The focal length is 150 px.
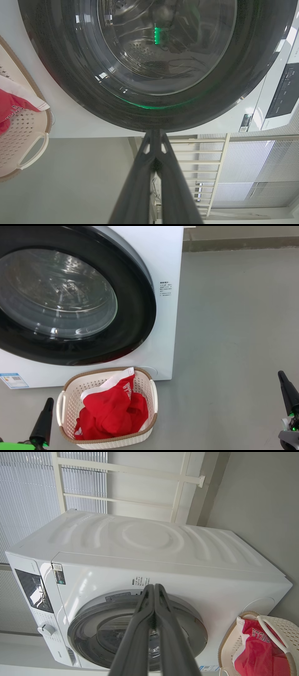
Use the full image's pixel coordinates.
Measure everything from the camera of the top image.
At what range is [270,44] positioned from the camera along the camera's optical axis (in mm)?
249

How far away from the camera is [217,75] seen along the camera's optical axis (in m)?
0.32

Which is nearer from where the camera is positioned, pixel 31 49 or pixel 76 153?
pixel 31 49

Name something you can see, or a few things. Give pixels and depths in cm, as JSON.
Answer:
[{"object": "basket", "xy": [17, 133], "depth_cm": 39.7}, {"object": "door", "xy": [155, 62], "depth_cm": 36.4}]

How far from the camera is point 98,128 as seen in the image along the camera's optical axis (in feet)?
1.50

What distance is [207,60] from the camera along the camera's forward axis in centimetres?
32.2

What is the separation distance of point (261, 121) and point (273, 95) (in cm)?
8.6

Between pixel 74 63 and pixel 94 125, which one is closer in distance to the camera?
pixel 74 63

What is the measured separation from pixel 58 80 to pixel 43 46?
2.84 inches

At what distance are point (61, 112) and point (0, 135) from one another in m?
0.14

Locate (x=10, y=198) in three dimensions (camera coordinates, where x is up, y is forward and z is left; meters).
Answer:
(-0.253, 0.437, 0.404)

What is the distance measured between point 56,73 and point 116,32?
0.16 m

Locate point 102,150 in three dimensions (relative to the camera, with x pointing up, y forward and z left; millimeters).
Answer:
(-261, 1044, 317)

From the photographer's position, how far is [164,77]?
1.204ft

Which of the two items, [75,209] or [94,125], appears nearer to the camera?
[94,125]

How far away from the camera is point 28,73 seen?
14.35 inches

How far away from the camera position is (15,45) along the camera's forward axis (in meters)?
0.33

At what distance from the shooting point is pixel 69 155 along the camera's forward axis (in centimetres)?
71.3
